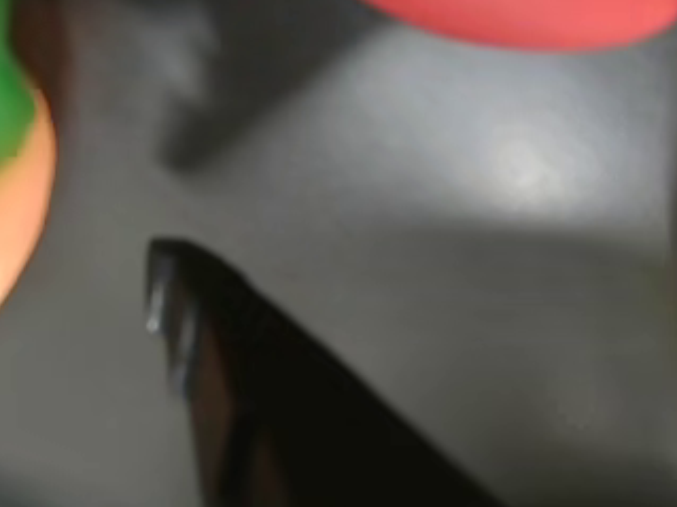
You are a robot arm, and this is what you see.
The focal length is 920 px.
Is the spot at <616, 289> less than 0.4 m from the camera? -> yes
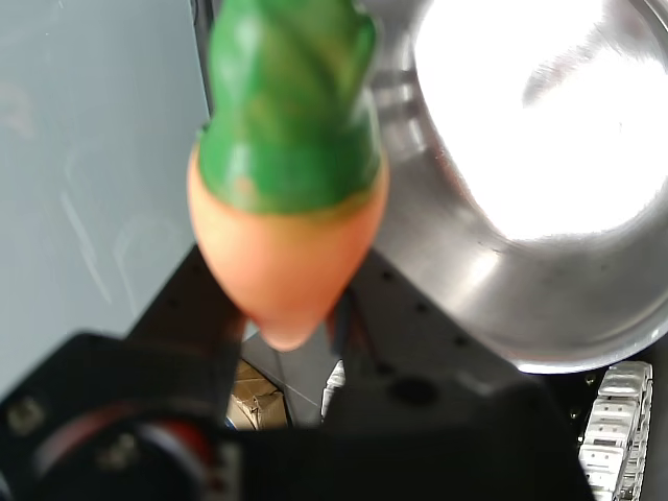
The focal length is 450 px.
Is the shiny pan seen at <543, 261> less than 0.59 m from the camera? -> yes
